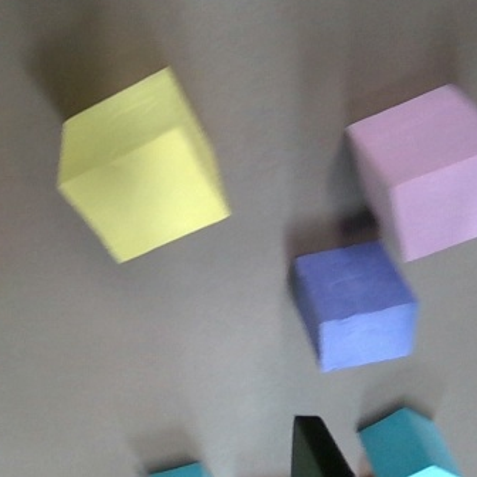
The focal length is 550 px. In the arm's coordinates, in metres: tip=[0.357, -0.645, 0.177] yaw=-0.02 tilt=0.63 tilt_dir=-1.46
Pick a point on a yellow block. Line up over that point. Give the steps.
Yellow block: at (138, 172)
Going straight down, the gripper lands at: (116, 193)
Gap right in the image ≈ 0.012 m
Gap up in the image ≈ 0.011 m
Image right, in the arm's axes = (cos(yaw), sin(yaw)) = (cos(-0.02), sin(-0.02)) = (1.000, -0.020)
Image up, in the arm's axes = (-sin(yaw), cos(yaw)) = (0.020, 1.000)
Move = gap right × image right + gap up × image up = 0.012 × (1.000, -0.020) + 0.011 × (0.020, 1.000) = (0.012, 0.011) m
Target = tip + move = (0.357, -0.645) + (0.012, 0.011) = (0.369, -0.634) m
Length of the move = √(0.012² + 0.011²) = 0.016 m
Lined up already (within 0.02 m)? 0.016 < 0.02, so yes
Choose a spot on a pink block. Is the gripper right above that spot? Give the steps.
Pink block: at (435, 161)
Going straight down, the gripper lands at: (116, 193)
Gap right in the image ≈ 0.159 m
Gap up in the image ≈ 0.002 m
Image right, in the arm's axes = (cos(yaw), sin(yaw)) = (cos(-0.02), sin(-0.02)) = (1.000, -0.020)
Image up, in the arm's axes = (-sin(yaw), cos(yaw)) = (0.020, 1.000)
Move = gap right × image right + gap up × image up = 0.159 × (1.000, -0.020) + 0.002 × (0.020, 1.000) = (0.159, -0.001) m
Target = tip + move = (0.357, -0.645) + (0.159, -0.001) = (0.516, -0.646) m
Length of the move = √(0.159² + (-0.001)²) = 0.159 m
Lined up (within 0.02 m)? 0.159 ≥ 0.02, so no
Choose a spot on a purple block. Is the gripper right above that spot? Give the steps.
Purple block: at (355, 303)
Going straight down, the gripper lands at: (116, 193)
Gap right in the image ≈ 0.144 m
Gap up in the image ≈ -0.109 m
Image right, in the arm's axes = (cos(yaw), sin(yaw)) = (cos(-0.02), sin(-0.02)) = (1.000, -0.020)
Image up, in the arm's axes = (-sin(yaw), cos(yaw)) = (0.020, 1.000)
Move = gap right × image right + gap up × image up = 0.144 × (1.000, -0.020) + (-0.109) × (0.020, 1.000) = (0.142, -0.112) m
Target = tip + move = (0.357, -0.645) + (0.142, -0.112) = (0.499, -0.757) m
Length of the move = √(0.142² + (-0.112)²) = 0.181 m
Lined up (within 0.02 m)? 0.181 ≥ 0.02, so no
